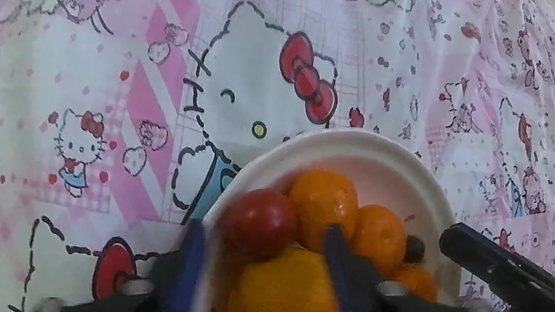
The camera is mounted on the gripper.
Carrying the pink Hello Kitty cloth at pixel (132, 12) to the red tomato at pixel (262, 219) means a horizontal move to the right in the frame.
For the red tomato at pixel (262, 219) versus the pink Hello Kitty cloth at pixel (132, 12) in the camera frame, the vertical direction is down.
